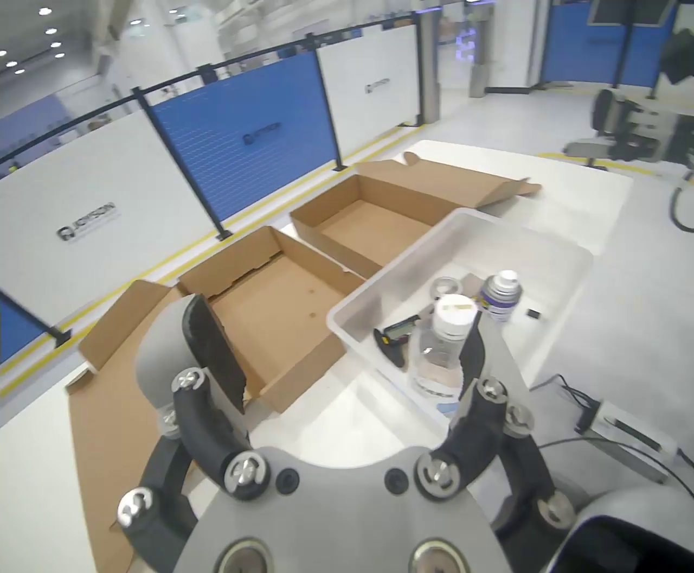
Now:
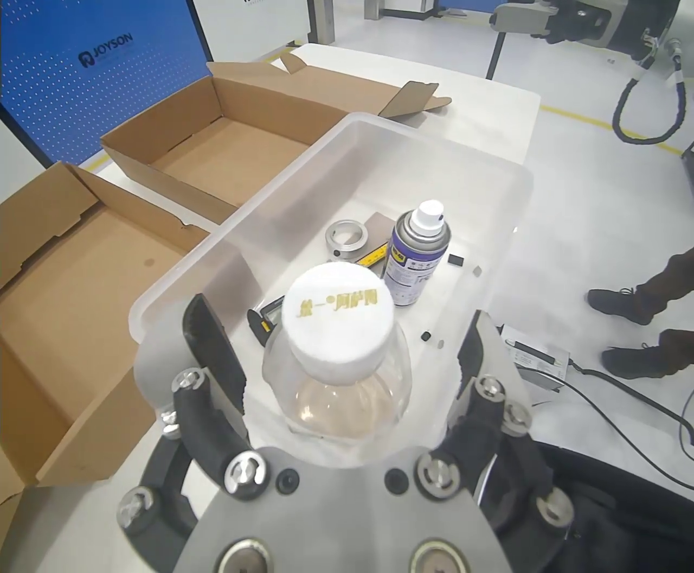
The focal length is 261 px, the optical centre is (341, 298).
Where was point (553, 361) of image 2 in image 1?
[658, 448]
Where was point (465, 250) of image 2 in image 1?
[542, 307]
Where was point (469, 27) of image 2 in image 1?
[575, 97]
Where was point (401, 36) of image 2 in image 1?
[505, 110]
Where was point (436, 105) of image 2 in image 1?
[527, 191]
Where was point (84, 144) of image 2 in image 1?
[237, 201]
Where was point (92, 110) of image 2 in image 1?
[247, 178]
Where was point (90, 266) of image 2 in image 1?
[275, 288]
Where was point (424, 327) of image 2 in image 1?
hidden
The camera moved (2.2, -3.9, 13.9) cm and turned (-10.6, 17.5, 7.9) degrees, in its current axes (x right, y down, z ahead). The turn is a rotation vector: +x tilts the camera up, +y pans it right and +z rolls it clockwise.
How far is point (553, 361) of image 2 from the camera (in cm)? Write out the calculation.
Same point in image 1: (658, 448)
Lens distortion: too large to triangulate
Estimated depth ≈ 85.9 cm
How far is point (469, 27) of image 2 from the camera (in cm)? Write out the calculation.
Same point in image 1: (575, 97)
Lens distortion: too large to triangulate
Estimated depth ≈ 292.2 cm
